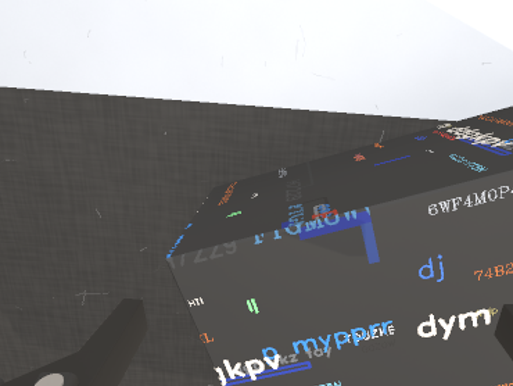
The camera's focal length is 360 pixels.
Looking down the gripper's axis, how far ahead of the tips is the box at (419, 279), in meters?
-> 0.018 meters.
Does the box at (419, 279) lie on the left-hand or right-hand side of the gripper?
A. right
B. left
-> A
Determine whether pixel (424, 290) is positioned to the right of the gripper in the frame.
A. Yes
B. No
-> A
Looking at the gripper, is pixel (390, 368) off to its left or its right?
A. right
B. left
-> A
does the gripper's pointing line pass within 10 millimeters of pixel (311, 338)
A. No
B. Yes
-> A
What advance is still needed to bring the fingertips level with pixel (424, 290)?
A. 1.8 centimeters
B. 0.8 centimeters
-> A
